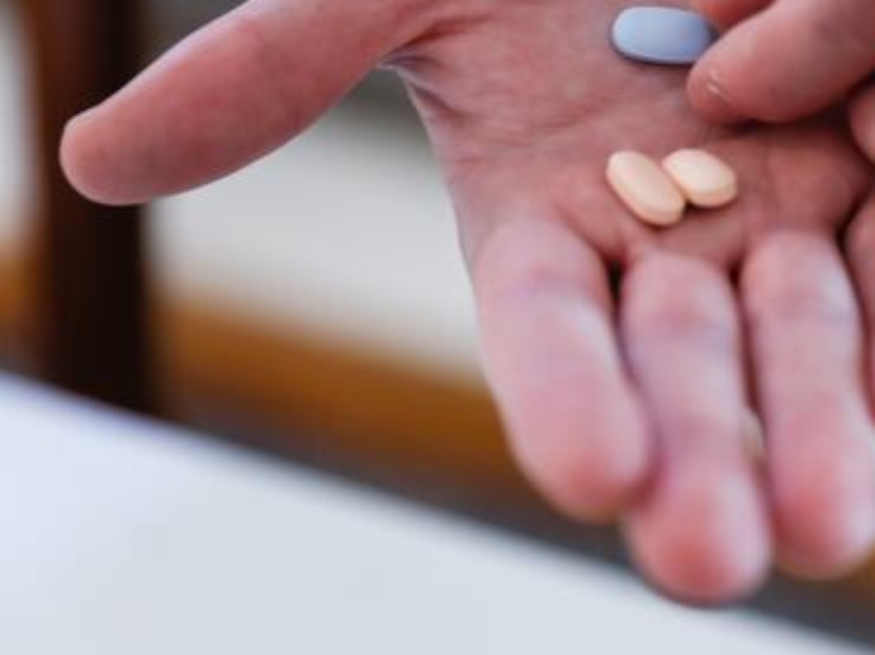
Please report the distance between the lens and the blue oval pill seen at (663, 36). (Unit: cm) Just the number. 43.0
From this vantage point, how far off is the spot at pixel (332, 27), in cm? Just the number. 39.7
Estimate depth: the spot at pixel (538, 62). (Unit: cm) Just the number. 42.6
